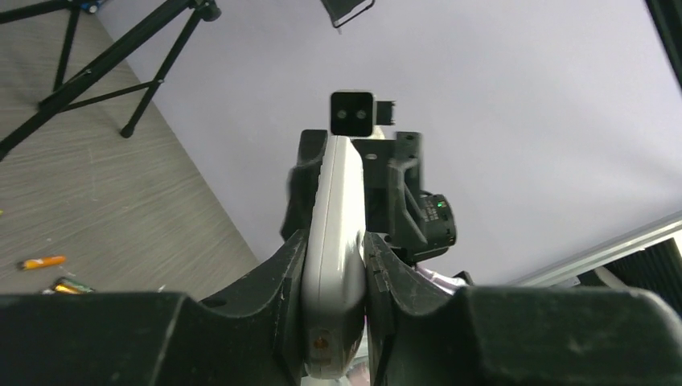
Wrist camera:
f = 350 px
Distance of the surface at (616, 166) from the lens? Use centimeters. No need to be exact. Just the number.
72
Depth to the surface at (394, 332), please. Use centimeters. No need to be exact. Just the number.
6
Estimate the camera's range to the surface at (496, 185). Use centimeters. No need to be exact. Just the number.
76
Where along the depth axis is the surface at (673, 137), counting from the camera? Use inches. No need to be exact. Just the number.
27
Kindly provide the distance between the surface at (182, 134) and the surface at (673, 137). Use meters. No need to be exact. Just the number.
1.04
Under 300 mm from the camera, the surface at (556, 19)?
no
